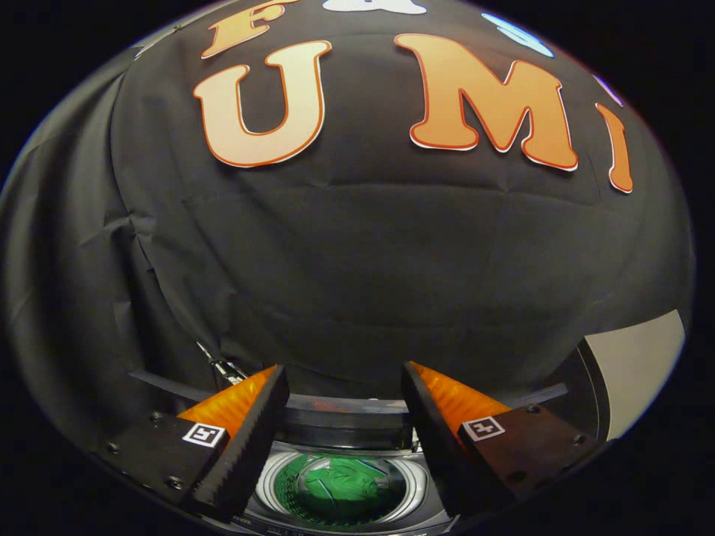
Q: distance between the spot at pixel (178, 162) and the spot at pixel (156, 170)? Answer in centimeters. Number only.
6.6
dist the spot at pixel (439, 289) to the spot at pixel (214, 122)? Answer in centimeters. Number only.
64.7
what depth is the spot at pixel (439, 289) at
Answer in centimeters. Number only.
50.9
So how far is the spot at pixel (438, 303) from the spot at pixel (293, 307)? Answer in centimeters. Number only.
36.5
